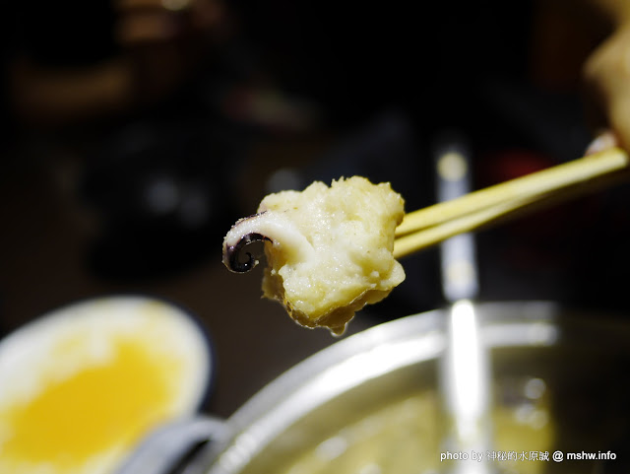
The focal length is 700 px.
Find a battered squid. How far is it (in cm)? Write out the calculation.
Pixel: (324, 249)
Edges: (225, 265), (393, 237)
Size in the image = sqrt((393 - 225)^2 + (265 - 237)^2) = 170 px
Actual size ≈ 4.6 cm
Depth = focal length * actual size / size in the image = 700 * 4.6 / 170 = 18.9 cm
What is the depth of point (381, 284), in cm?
19.1
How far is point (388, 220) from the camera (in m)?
0.194
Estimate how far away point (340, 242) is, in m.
0.190
